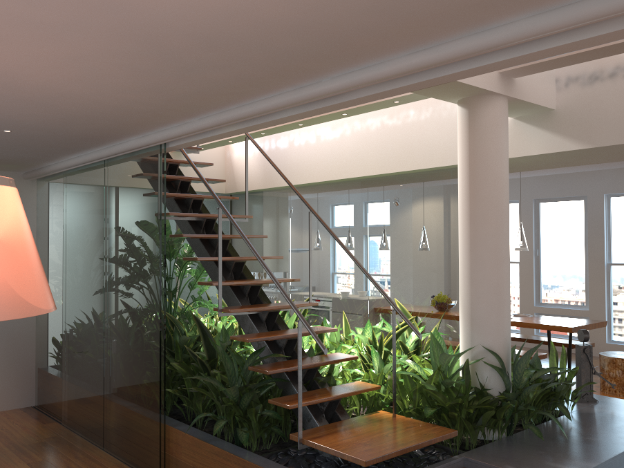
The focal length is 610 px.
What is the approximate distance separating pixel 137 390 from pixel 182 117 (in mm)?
2015

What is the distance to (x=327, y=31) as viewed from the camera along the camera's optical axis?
217 centimetres

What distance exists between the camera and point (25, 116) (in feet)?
11.5

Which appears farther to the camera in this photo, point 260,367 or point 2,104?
point 260,367

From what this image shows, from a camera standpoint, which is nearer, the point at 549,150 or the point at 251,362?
the point at 251,362

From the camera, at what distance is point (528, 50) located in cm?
221

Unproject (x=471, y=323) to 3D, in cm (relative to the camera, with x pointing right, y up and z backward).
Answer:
(104, -58, -404)

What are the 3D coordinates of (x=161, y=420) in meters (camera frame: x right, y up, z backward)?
(-1.02, -1.27, -4.14)

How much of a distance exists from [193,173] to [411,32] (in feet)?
18.0

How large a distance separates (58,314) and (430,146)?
3717 millimetres

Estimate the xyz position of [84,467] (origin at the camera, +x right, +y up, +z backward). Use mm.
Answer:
(-1642, -1687, -4388)

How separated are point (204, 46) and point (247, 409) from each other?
2.35 metres

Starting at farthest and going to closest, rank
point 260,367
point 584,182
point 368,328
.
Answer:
point 584,182
point 368,328
point 260,367

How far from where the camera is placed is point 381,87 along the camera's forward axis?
107 inches

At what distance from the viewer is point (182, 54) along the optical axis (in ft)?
7.88

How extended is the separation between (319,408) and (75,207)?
2.88m

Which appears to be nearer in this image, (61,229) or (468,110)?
(468,110)

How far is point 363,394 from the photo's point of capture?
4.31 m

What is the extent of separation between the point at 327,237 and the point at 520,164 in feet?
7.10

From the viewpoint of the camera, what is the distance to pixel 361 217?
6.12 metres

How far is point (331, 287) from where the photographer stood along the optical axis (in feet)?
21.1

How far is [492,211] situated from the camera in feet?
13.1

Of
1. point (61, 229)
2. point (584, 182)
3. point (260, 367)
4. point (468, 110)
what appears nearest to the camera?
point (260, 367)
